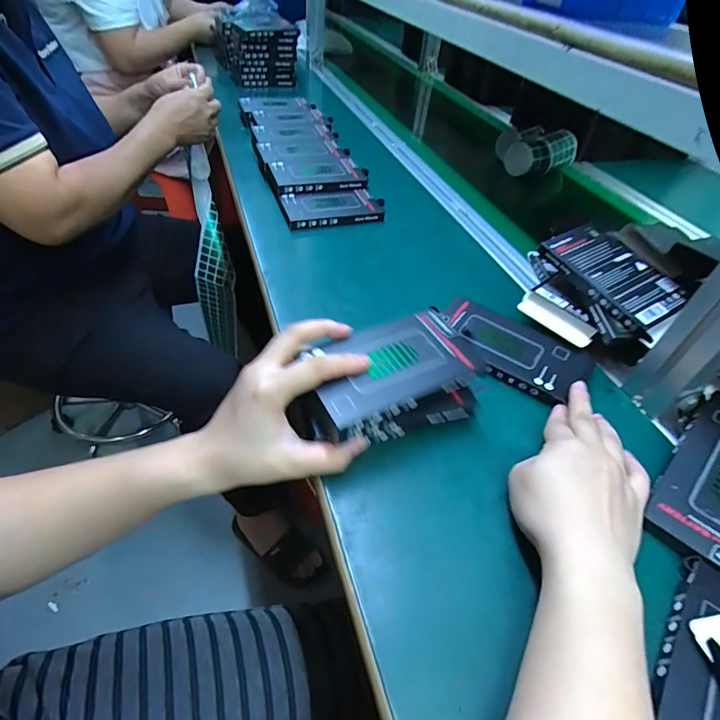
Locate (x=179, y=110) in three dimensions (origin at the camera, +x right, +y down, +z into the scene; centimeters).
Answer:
(-28.0, -38.7, 65.6)

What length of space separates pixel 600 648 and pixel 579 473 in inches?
4.05

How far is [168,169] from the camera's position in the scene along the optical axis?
1.333m

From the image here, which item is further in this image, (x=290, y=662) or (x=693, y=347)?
(x=290, y=662)

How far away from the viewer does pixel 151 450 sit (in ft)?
1.051

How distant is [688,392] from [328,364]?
1.006 ft

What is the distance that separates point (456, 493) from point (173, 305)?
83.2 centimetres

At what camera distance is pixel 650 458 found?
0.346 m

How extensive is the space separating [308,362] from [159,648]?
0.327 metres

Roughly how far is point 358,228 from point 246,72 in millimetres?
677

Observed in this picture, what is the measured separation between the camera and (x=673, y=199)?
94.9 cm

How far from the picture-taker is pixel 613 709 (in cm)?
18.2

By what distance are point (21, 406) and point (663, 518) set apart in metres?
1.287

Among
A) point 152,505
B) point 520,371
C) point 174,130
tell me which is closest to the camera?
point 152,505

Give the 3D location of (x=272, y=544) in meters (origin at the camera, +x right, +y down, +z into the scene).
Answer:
(-0.191, 0.401, 0.920)

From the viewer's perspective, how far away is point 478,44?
521 millimetres

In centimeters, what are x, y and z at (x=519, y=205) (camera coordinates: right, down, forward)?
(37.6, -36.3, 99.6)

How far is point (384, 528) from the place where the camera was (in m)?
0.295

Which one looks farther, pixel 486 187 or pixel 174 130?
pixel 486 187

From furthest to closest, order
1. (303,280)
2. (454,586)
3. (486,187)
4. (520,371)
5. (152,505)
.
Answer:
(486,187) → (303,280) → (520,371) → (152,505) → (454,586)

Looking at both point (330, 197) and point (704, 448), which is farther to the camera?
point (330, 197)

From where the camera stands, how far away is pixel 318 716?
0.425 meters

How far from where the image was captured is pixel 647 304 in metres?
0.395
